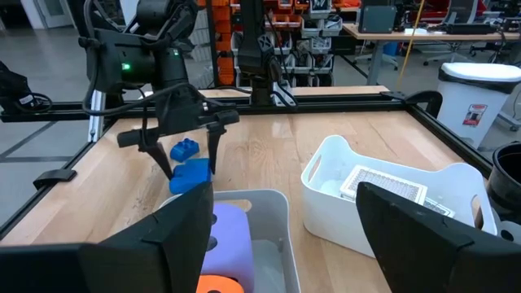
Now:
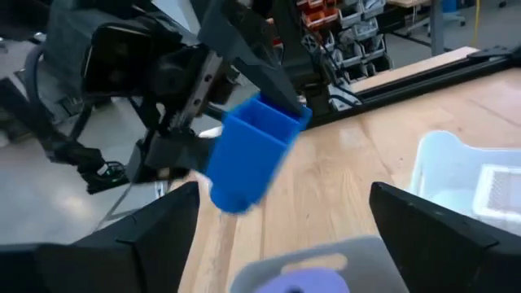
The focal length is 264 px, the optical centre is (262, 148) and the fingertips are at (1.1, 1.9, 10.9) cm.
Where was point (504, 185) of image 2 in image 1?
[362, 177]
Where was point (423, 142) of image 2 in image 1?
[324, 141]
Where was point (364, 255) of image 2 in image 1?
[264, 203]
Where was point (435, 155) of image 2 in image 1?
[330, 152]
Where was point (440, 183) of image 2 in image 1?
[328, 172]
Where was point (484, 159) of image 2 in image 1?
[358, 161]
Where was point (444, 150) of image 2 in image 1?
[336, 150]
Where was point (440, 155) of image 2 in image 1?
[333, 153]
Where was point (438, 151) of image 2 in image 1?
[332, 150]
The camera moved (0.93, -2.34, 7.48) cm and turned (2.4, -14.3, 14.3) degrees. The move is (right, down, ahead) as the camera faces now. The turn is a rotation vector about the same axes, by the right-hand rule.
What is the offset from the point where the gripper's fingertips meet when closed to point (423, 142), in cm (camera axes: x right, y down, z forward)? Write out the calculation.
In image 1: (324, 141)
Lens distortion: small
Without the rotation = (324, 141) rotated by (-2.4, 14.3, -14.3) degrees = (396, 127)
Disparity in x = 396 - 423 = -27 px
Pixels from centre = 396 - 262 = 134 px
Depth = (focal length × move right - pixels from centre × move ahead) / disparity = (264 × 0.93 - 134 × 7.48) / (-27) = (245.52 - 1002.32) / (-27) = -756.8 / (-27) = 28.0 cm
Right of the camera ≈ 17.3 cm
Down from the camera ≈ -0.6 cm
From the fingertips = (right, down, depth) - fingertips = (17.3, -0.6, 28.0) - (1.1, 1.9, 10.9) = (16.2, -2.5, 17.1) cm
Between the fingers? no
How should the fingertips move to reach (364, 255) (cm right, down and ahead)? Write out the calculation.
In image 1: (264, 203)
Lens distortion: small
Without the rotation = (264, 203) rotated by (-2.4, 14.3, -14.3) degrees = (347, 206)
Disparity in y = 206 - 255 = -49 px
Pixels from centre = 206 - 148 = 58 px
Depth = (focal length × move down - pixels from centre × move ahead) / disparity = (264 × (-2.34) - 58 × 7.48) / (-49) = (-617.76 - 433.84) / (-49) = -1051.6 / (-49) = 21.5 cm
Right of the camera = (x - centre x) × depth / focal length = (364 - 262) × 21.5 / 264 = 8.3 cm
Down from the camera = (y - centre y) × depth / focal length = (255 - 148) × 21.5 / 264 = 8.7 cm
From the fingertips = (right, down, depth) - fingertips = (8.3, 8.7, 21.5) - (1.1, 1.9, 10.9) = (7.2, 6.8, 10.6) cm
Between the fingers? no
